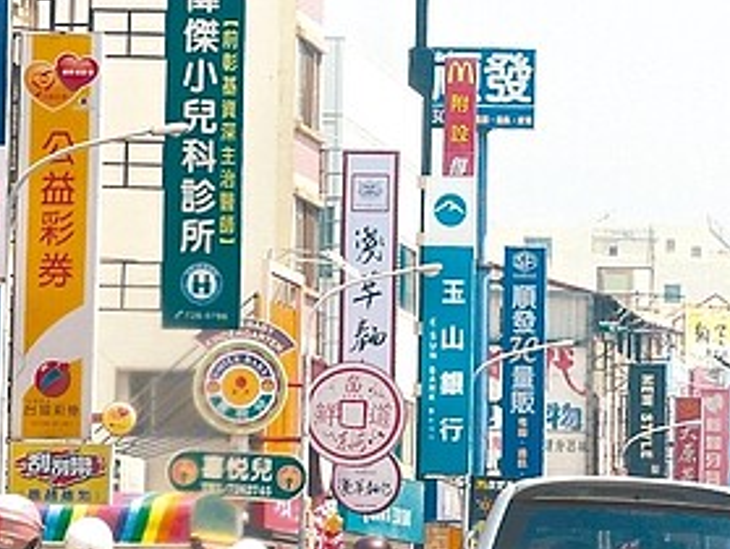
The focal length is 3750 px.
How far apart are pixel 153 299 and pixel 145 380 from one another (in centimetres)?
161

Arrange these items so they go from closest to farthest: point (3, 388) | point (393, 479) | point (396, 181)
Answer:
point (3, 388) → point (393, 479) → point (396, 181)

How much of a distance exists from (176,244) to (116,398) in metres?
25.3

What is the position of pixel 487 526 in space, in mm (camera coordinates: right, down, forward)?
(561, 1153, 17124)

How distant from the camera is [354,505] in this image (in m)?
53.3

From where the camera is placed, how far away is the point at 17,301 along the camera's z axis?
155 ft

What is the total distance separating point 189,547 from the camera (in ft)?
130

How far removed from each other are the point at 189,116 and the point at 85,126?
2.76 m

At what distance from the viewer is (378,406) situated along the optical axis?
149ft

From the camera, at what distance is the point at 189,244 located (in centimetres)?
4907

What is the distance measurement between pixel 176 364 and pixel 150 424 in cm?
134

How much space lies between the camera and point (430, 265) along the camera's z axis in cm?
7762

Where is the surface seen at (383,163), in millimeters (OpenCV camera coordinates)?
(364, -2206, 74528)

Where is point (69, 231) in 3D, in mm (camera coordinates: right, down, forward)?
(-3701, -540, 47057)

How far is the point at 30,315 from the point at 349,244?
27208mm

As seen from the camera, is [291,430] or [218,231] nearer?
[218,231]

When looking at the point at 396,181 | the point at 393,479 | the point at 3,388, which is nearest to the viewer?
the point at 3,388

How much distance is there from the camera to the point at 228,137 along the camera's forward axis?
48640 millimetres

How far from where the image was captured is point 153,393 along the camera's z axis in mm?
73786

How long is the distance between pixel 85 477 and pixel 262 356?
27.6ft

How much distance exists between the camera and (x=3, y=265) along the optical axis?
43.0 m

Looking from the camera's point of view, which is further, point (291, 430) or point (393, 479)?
point (291, 430)
